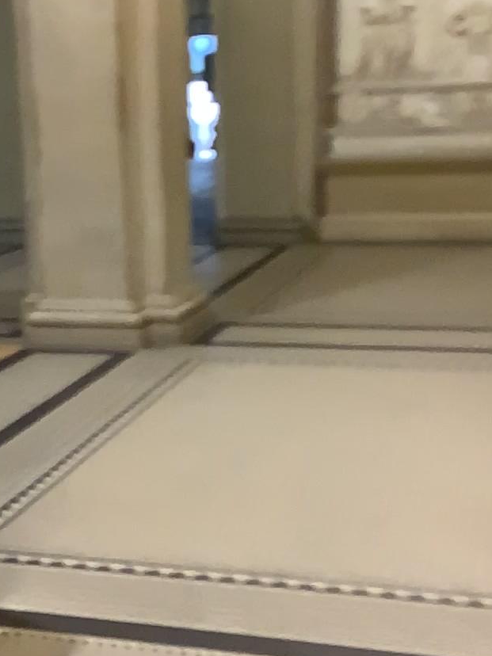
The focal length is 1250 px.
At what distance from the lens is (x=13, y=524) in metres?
4.29

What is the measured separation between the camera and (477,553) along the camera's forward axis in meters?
3.98

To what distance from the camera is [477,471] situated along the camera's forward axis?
15.6 ft

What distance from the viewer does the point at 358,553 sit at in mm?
3997

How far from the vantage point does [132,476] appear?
15.7ft

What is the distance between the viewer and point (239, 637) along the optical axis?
3423 millimetres
